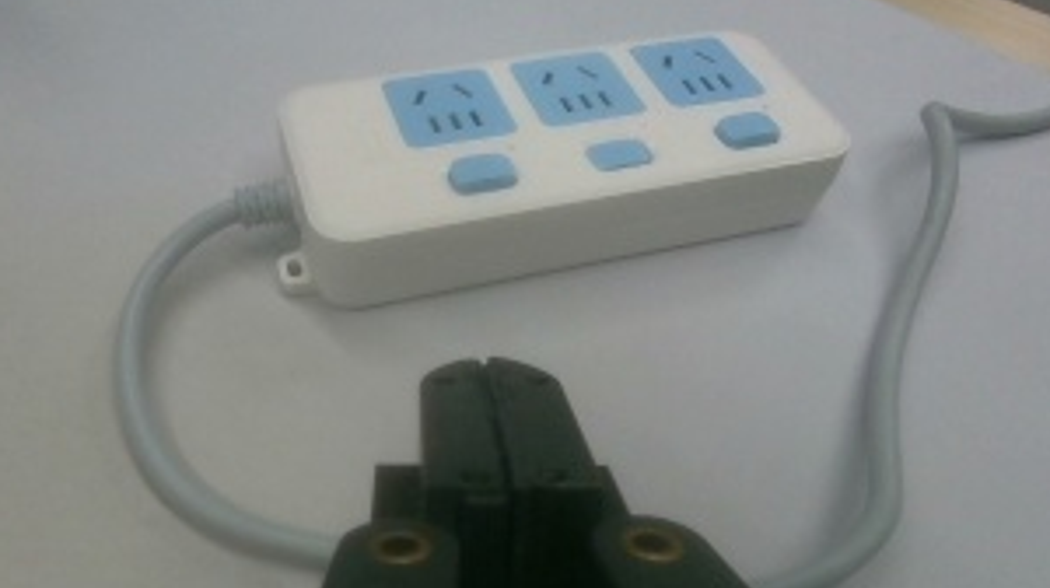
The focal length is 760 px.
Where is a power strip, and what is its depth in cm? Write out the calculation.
Pixel: (512, 169)
Edge pixels: (295, 202), (839, 125)
Size in pixels = √((839 - 295)² + (202 - 125)²) = 549 px
Physical size ≈ 16.8 cm
Depth = focal length × physical size / size in pixels = 760 × 16.8 / 549 = 23.3 cm
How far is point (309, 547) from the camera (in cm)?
17.6
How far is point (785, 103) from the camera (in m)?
0.239
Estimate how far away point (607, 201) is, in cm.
21.4
